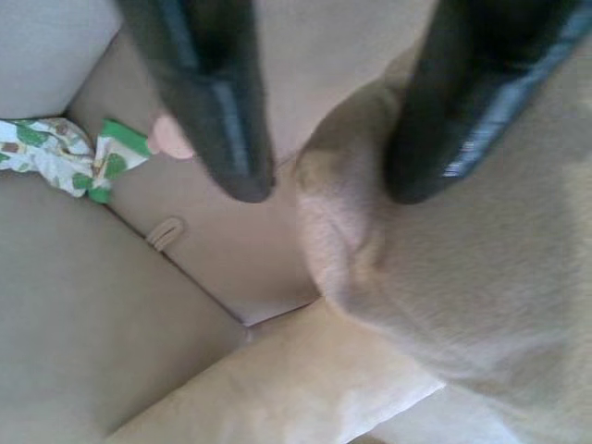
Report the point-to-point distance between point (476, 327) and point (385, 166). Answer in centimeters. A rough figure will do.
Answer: About 5 cm
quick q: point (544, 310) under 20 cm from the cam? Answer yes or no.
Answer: Yes
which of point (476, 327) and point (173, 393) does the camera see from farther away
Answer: Point (173, 393)
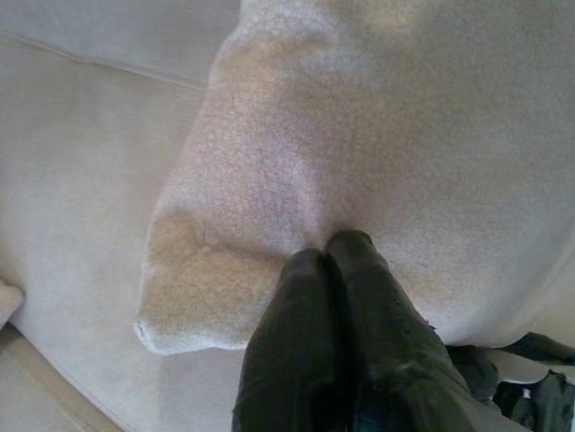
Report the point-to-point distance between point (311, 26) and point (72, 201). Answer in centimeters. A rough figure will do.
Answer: About 32 cm
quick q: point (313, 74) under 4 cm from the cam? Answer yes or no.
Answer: No
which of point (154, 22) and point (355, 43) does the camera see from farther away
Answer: Point (154, 22)
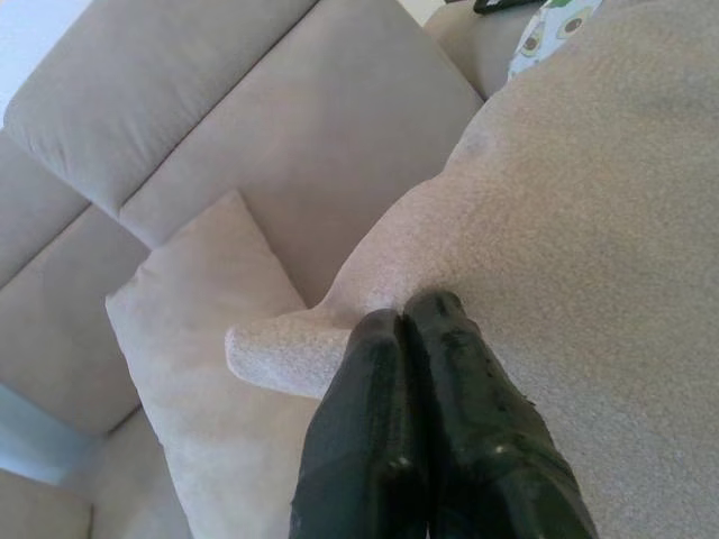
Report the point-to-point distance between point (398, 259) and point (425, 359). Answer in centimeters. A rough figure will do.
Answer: About 4 cm
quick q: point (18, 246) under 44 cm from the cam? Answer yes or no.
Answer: No
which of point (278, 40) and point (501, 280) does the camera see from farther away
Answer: Point (278, 40)
